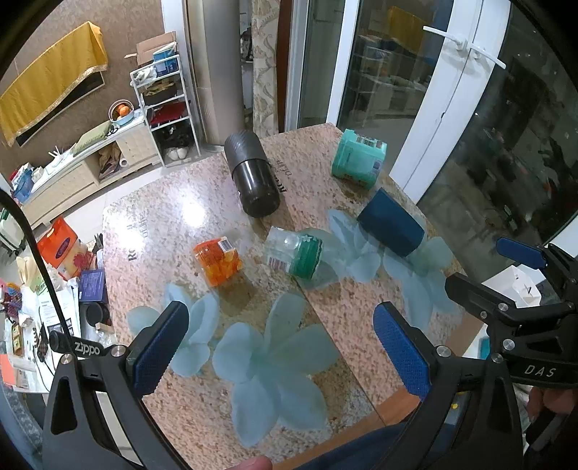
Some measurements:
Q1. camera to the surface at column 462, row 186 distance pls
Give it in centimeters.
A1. 137.0

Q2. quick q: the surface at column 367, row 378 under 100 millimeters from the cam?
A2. no

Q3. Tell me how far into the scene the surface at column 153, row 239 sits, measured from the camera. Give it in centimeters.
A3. 36.5

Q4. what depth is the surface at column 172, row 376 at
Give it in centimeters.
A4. 25.4

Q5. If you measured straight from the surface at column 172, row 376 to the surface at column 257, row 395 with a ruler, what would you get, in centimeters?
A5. 13.0

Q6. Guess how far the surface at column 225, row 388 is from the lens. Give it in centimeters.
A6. 25.5

